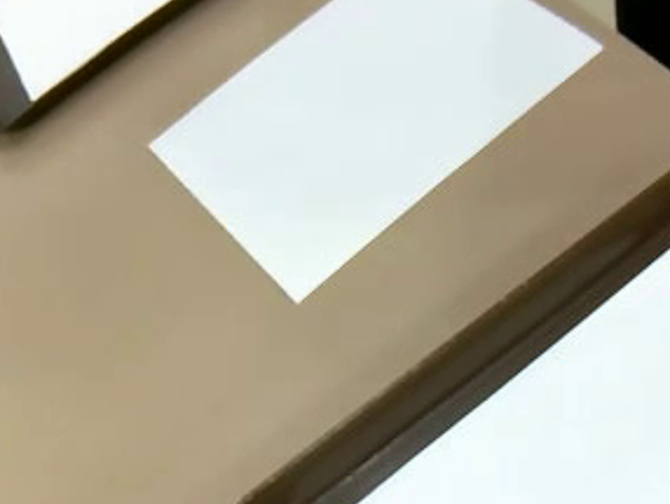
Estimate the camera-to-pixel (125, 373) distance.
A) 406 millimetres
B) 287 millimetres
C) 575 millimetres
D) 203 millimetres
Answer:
C) 575 millimetres
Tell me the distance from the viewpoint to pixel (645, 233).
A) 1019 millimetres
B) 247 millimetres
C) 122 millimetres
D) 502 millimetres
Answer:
D) 502 millimetres
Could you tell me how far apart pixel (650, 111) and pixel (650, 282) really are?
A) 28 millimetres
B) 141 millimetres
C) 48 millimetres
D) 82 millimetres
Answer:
B) 141 millimetres
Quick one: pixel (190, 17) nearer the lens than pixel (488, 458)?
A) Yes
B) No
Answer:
B) No
